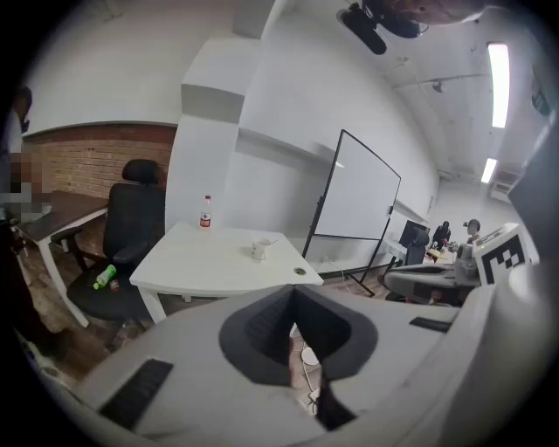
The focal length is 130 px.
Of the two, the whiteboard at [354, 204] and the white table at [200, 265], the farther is the whiteboard.
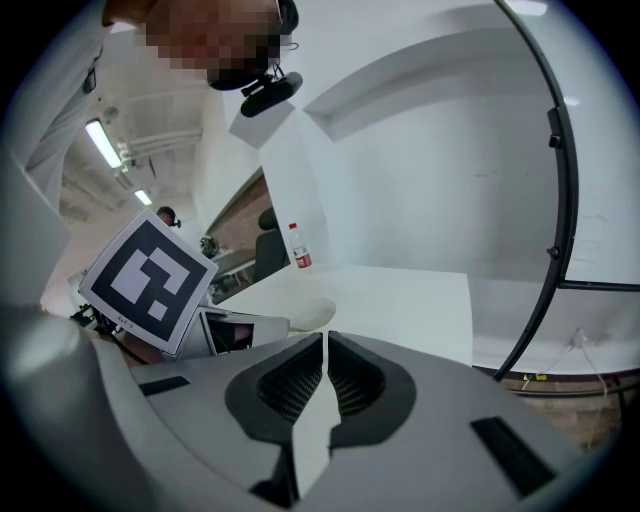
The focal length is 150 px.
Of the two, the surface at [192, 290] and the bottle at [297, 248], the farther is the bottle at [297, 248].
